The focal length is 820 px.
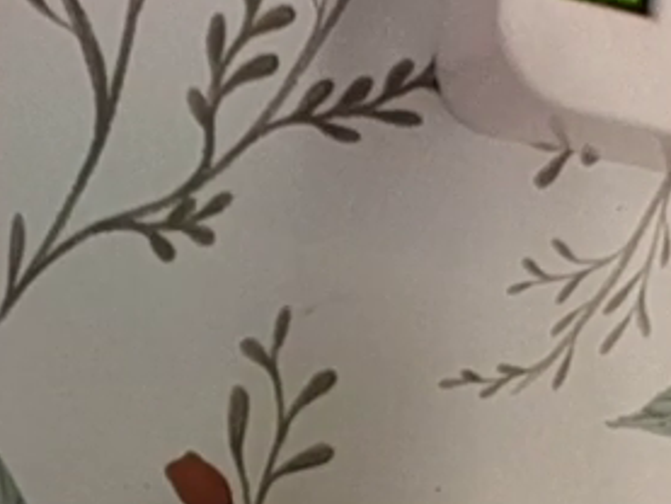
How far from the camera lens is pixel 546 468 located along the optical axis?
12.0 cm

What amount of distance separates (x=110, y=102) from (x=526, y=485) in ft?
0.272

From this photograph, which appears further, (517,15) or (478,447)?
(478,447)

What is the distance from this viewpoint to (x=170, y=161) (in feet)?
0.370

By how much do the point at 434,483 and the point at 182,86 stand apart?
68 mm

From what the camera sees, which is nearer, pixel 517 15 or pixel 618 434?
pixel 517 15

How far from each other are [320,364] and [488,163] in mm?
37

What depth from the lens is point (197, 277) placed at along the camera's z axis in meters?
0.114

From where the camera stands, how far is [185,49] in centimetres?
11.2

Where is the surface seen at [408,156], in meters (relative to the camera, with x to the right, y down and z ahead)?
(0.010, -0.013, 0.115)

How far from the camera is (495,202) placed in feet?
0.383

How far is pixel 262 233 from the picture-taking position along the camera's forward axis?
11.4cm

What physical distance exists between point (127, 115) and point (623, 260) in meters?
0.075

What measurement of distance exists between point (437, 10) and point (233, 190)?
0.038 meters

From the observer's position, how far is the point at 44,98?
0.363ft

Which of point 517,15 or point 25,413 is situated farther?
point 25,413

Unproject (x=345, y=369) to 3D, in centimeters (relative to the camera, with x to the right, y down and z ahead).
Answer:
(0.1, 1.7, 11.6)

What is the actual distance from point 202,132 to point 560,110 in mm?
50

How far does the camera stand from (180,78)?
0.112 metres

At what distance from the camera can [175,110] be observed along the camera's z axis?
11.2cm

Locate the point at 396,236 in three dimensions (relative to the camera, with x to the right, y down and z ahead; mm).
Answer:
(8, -2, 116)
